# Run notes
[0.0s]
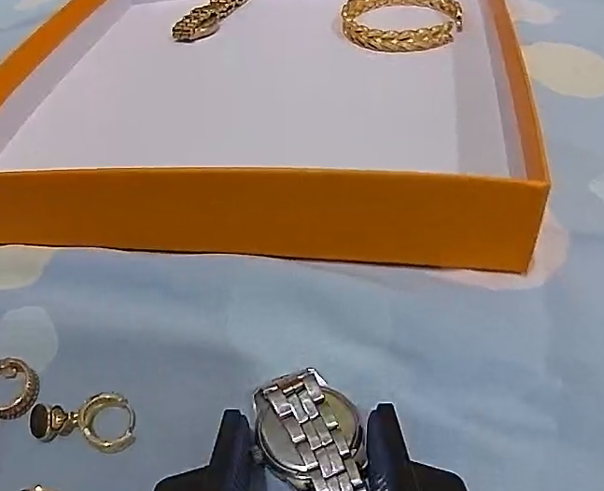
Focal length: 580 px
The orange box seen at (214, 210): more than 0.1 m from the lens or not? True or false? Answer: true
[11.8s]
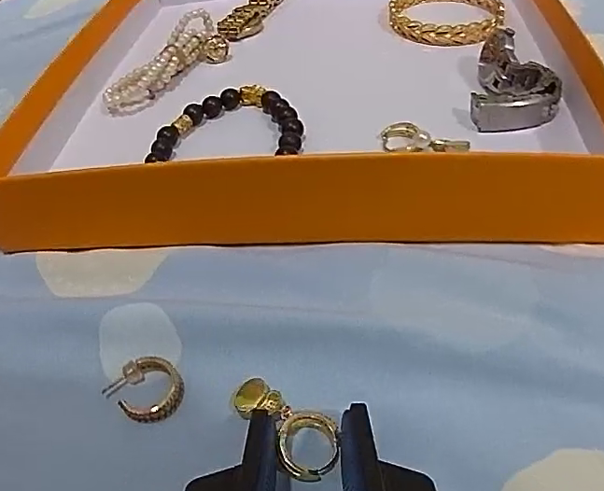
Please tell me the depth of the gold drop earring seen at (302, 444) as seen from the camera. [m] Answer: 0.126 m
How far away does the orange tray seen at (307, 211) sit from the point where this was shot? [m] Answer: 0.158 m
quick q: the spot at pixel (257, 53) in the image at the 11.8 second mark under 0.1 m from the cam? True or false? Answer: false
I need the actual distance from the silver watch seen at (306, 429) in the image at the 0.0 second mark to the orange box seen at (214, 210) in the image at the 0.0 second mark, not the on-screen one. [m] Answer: 0.064 m
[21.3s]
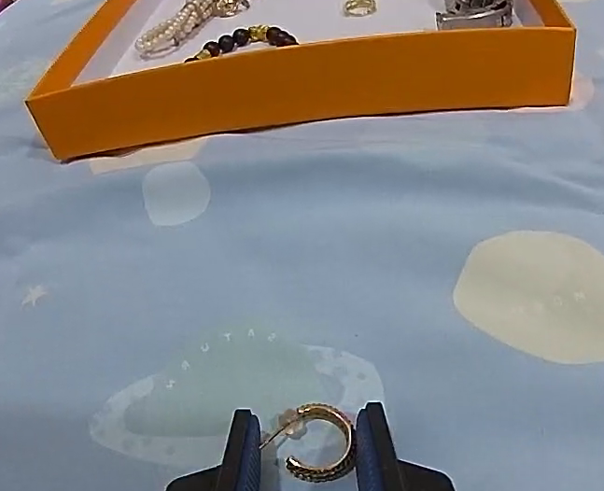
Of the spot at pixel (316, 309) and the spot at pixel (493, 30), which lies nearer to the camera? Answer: the spot at pixel (316, 309)
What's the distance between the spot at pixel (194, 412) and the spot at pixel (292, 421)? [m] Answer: 0.026 m
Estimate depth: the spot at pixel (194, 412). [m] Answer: 0.138 m
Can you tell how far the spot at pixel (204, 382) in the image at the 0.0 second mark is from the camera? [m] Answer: 0.139 m
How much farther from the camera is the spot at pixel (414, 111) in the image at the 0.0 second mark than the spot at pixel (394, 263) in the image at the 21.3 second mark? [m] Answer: 0.052 m
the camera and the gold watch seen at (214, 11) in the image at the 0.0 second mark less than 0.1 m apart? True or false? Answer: false
